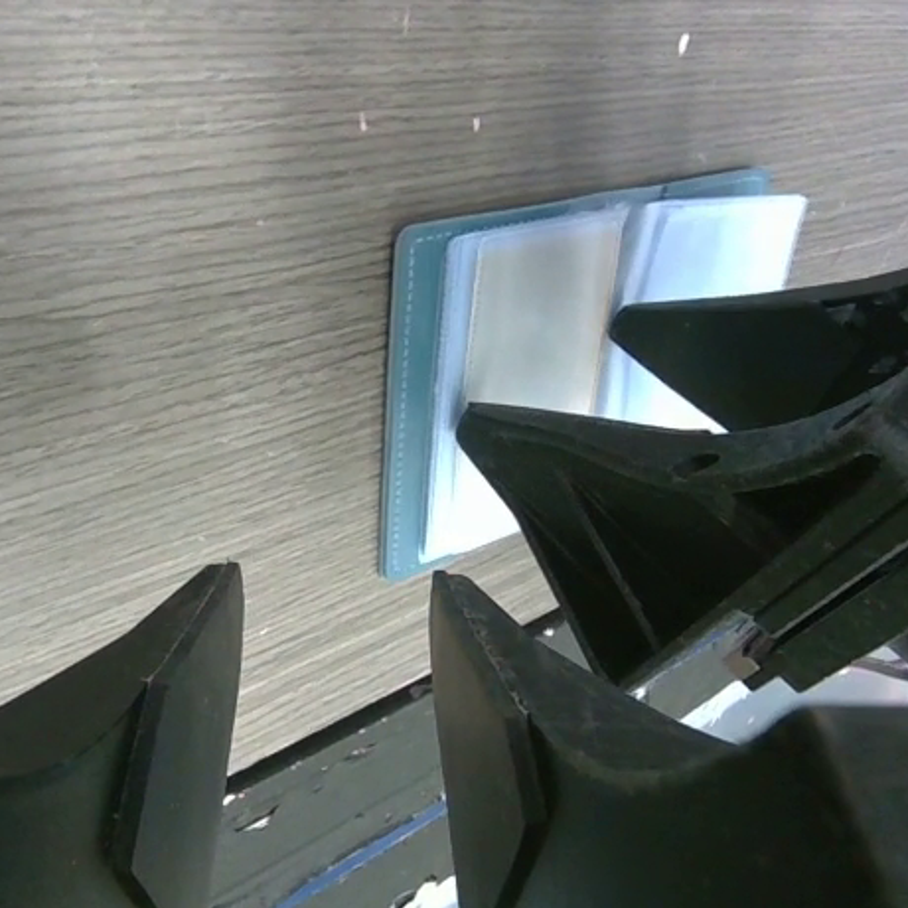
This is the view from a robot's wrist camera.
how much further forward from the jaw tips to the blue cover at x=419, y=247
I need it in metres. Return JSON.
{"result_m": 0.09}
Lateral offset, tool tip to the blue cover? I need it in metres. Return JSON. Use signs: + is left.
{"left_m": -0.02}
